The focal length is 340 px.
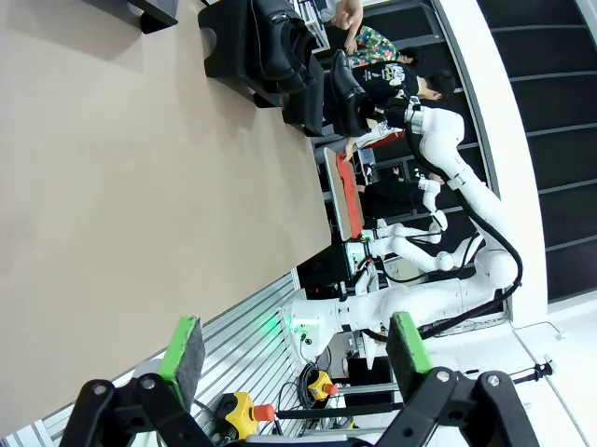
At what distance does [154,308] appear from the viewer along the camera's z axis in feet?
1.127

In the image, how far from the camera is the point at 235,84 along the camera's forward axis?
2.142ft

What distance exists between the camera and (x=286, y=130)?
3.047 ft

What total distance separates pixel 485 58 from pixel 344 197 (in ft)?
11.780

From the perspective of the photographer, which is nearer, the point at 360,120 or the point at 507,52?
the point at 360,120

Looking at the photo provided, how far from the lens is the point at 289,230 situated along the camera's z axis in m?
0.813

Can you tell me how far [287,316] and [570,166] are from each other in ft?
15.754

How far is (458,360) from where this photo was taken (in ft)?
12.383

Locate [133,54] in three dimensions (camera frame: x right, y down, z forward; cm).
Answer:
(-21.4, -22.7, 36.3)

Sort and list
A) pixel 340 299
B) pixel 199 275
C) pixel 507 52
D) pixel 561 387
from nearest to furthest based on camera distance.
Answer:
pixel 199 275 < pixel 340 299 < pixel 561 387 < pixel 507 52

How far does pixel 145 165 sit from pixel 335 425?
1.086 meters

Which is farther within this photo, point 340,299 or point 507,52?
point 507,52

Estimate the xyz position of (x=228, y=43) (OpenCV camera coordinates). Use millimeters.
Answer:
(-125, -330, 531)

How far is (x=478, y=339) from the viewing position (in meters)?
4.104

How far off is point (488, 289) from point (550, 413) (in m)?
2.560

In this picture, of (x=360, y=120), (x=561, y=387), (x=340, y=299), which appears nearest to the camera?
(x=360, y=120)

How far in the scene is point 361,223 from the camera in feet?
9.370

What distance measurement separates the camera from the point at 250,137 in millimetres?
684

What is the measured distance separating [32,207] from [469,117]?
5.191 m

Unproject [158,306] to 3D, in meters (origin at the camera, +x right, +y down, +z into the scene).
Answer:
(-0.156, 0.088, 0.349)

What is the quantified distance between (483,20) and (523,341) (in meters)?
4.579

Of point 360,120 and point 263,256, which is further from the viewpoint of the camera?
point 360,120

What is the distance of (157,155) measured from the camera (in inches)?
15.57
